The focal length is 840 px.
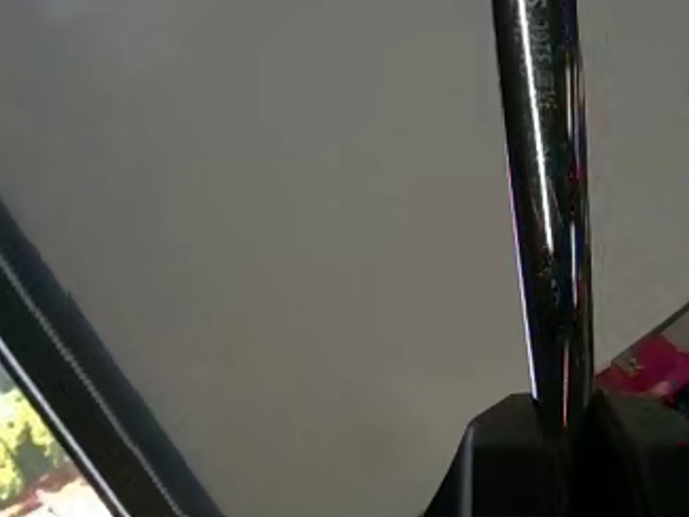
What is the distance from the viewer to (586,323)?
90 mm

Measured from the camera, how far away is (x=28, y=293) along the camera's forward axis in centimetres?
71.6

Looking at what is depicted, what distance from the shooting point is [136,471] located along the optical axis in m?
0.737

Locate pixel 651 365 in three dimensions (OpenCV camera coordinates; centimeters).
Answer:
(22.1, 7.6, 57.9)

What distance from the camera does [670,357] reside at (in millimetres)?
577

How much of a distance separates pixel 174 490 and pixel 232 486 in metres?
0.048

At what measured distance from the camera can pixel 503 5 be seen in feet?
0.330

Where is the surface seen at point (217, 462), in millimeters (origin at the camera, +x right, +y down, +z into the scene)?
(-110, 179, 744)

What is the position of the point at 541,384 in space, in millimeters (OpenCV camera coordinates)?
(21, 14, 88)

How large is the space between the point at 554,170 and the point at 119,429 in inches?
27.22

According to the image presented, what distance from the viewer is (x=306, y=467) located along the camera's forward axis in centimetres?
76.3

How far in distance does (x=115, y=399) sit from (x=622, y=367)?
0.419 metres

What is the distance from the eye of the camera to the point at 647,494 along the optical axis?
67mm

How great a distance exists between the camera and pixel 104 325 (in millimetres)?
730

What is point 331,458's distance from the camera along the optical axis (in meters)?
0.770
